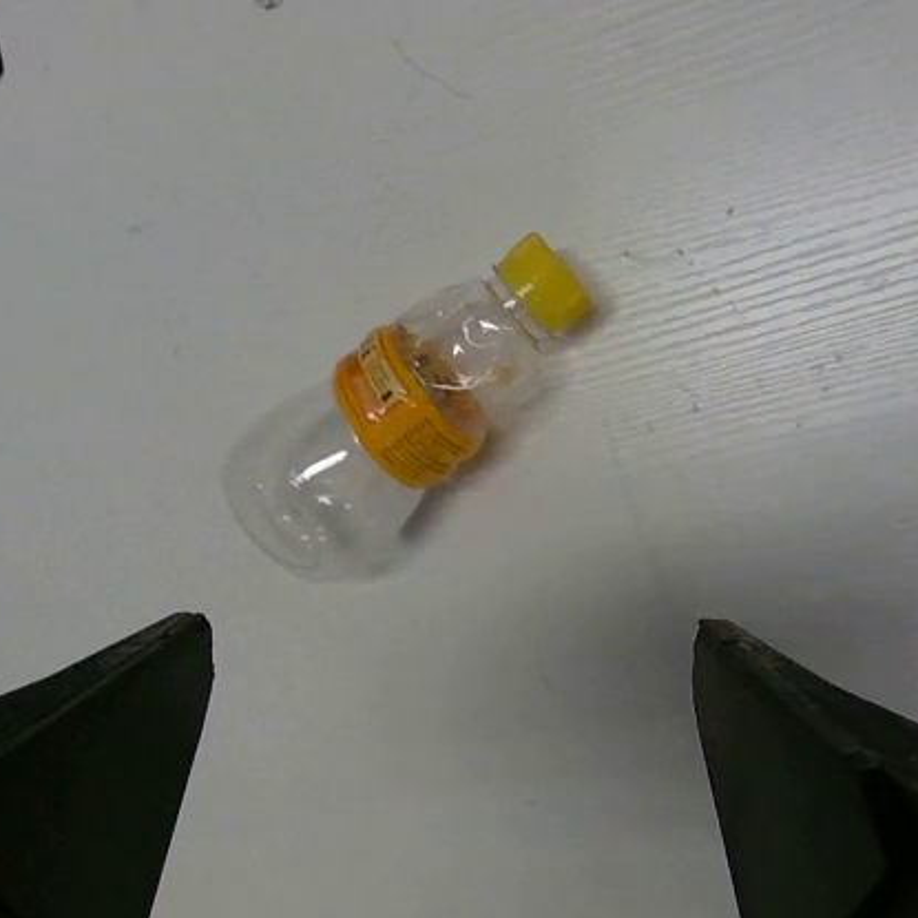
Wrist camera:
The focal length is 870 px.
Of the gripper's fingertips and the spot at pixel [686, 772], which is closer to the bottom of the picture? the spot at pixel [686, 772]
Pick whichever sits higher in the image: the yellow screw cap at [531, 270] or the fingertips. the yellow screw cap at [531, 270]
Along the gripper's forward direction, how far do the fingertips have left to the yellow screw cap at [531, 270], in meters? 0.17
